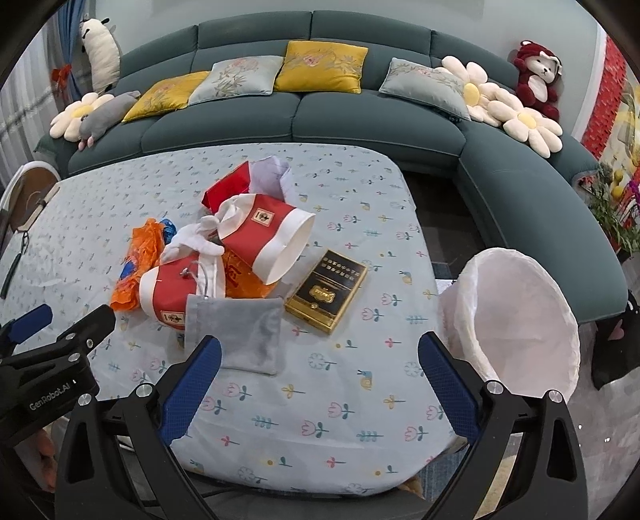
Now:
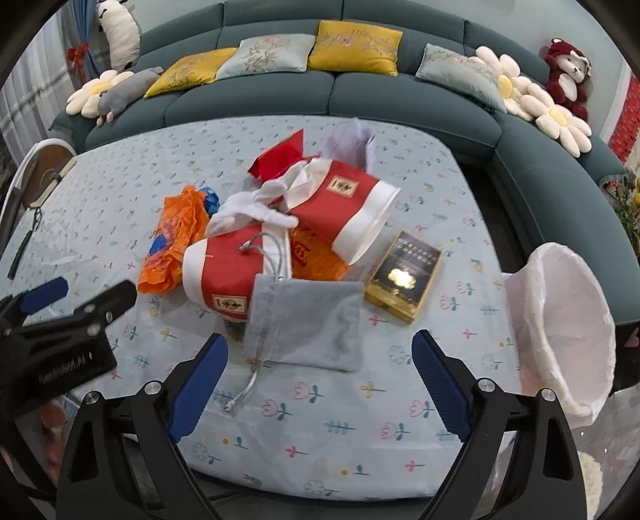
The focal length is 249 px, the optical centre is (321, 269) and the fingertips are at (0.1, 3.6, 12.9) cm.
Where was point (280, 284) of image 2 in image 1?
[205, 302]
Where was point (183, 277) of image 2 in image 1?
[140, 298]
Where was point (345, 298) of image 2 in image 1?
[265, 312]
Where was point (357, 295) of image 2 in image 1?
[277, 309]
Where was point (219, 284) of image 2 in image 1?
[165, 303]
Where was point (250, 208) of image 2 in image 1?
[191, 240]
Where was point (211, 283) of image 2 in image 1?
[159, 302]
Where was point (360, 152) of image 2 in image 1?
[279, 185]
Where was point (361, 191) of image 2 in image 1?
[276, 220]
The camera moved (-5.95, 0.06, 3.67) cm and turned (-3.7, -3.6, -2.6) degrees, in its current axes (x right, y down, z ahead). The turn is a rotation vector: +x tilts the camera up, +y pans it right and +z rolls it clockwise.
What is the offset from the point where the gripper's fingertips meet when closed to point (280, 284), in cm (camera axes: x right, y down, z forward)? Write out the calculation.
Same point in image 1: (205, 302)
Lens distortion: too large to triangulate
Depth: about 16.5 cm
Right of the camera = (x - centre x) * depth / focal length = (280 - 321) * 16.5 / 249 = -2.7 cm
Down from the camera = (y - centre y) * depth / focal length = (284 - 269) * 16.5 / 249 = 1.0 cm
Offset = (right, down, depth) - fingertips = (-2.7, 1.0, 16.5) - (0.1, 3.6, 12.9) = (-2.8, -2.6, 3.6) cm
Would the fingertips close on that exact spot? no
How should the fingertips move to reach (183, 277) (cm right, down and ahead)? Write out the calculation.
Same point in image 1: (140, 298)
Lens distortion: too large to triangulate
Depth: about 17.0 cm
Right of the camera: about -10.6 cm
Down from the camera: about 0.6 cm
Offset = (right, down, depth) - fingertips = (-10.6, 0.6, 17.0) - (0.1, 3.6, 12.9) = (-10.7, -3.0, 4.1) cm
Would the fingertips close on that exact spot? no
